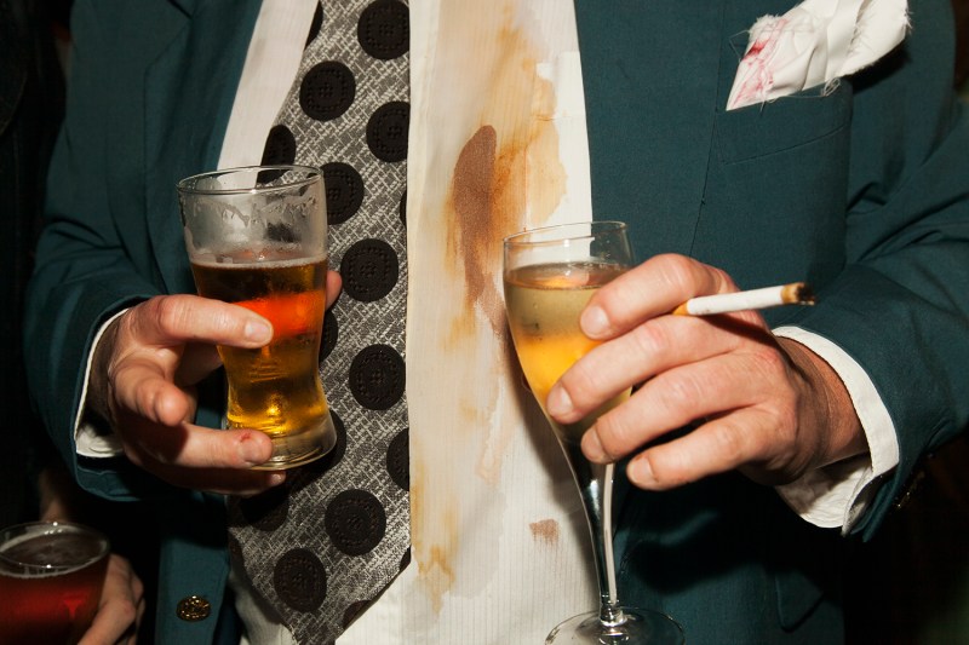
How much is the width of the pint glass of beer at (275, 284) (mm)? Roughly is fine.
55mm.
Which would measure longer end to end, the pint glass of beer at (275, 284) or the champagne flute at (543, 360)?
The champagne flute.
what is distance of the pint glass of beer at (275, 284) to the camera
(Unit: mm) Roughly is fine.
617mm.
